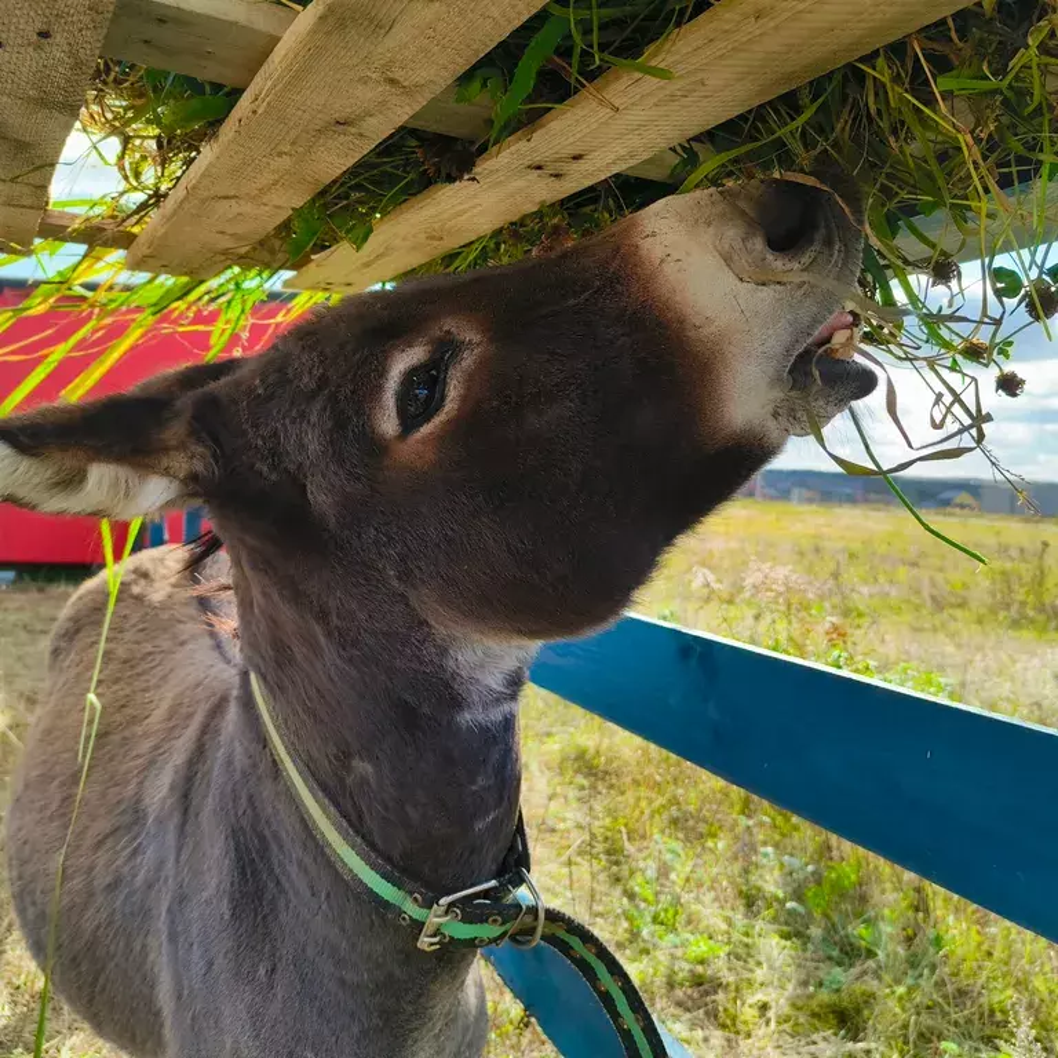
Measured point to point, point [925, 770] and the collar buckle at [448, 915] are 31 centimeters apart.
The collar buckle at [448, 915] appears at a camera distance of 68 centimeters.
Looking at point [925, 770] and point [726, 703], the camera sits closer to point [925, 770].
